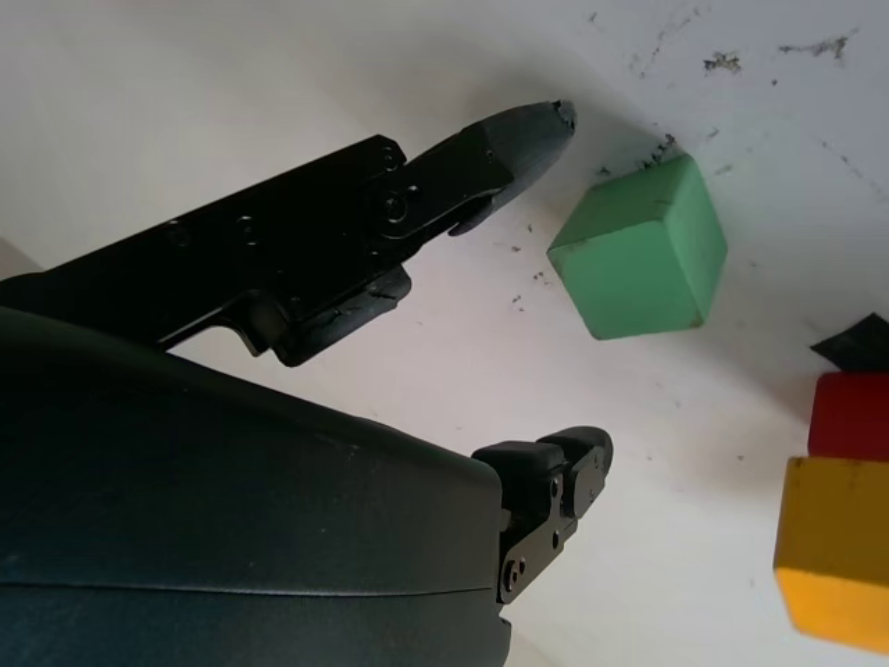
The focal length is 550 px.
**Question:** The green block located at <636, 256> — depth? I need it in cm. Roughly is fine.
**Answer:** 19 cm

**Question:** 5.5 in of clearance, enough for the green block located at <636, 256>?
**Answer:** yes

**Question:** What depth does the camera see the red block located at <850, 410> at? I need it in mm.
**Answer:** 216 mm

